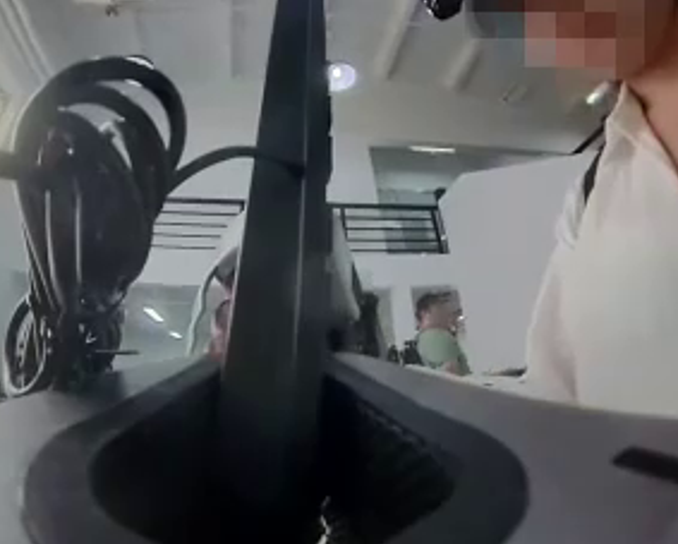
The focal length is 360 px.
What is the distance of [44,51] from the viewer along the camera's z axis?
120.65 inches

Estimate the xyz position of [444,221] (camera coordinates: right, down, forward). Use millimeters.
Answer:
(1693, -759, 5896)

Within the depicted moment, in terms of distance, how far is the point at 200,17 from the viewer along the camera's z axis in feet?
13.779

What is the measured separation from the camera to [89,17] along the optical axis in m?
3.635

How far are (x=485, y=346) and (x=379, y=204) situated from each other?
2550mm

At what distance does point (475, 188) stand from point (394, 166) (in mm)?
1865

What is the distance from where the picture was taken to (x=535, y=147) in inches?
271.54

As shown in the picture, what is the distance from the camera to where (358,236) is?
223.95 inches

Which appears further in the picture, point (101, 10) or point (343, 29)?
point (343, 29)

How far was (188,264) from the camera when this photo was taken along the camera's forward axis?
4.635 metres

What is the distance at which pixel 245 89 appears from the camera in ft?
18.553

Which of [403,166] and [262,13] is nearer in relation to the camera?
[262,13]

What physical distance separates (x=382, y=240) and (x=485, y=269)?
1.573 meters

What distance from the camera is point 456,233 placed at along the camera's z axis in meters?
5.568

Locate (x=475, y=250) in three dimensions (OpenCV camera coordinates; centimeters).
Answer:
(189.7, -25.3, 515.3)

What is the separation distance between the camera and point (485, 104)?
6.866 m

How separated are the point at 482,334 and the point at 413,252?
1528 mm

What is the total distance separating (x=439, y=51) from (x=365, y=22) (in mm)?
1563

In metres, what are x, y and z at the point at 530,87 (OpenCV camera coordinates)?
(3.999, -3.441, 6.546)

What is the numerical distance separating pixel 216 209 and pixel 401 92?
422.2 centimetres
